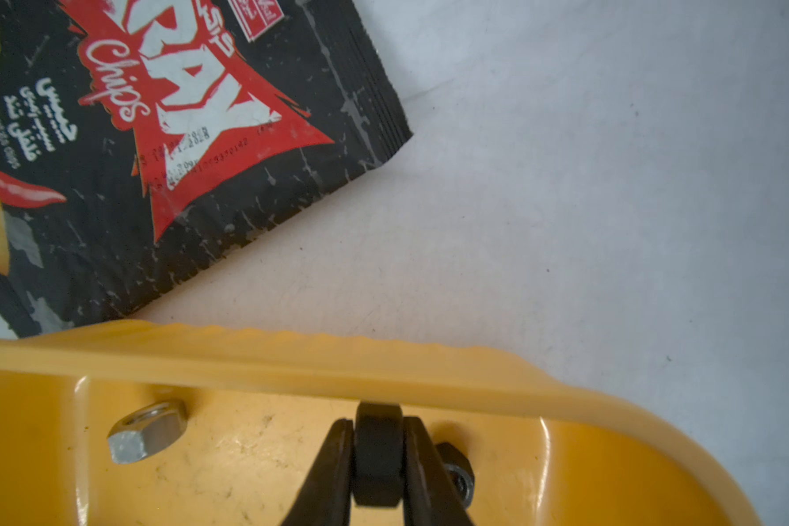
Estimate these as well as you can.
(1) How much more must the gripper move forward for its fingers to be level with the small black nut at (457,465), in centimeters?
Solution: Approx. 1.0cm
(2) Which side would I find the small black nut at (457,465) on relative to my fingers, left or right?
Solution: Right
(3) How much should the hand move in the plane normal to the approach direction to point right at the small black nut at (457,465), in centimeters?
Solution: Right 3.1cm, down 3.1cm
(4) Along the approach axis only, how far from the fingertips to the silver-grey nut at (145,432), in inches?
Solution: Approx. 0.5in
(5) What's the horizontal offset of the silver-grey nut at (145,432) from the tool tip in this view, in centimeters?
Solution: Left 9.0cm
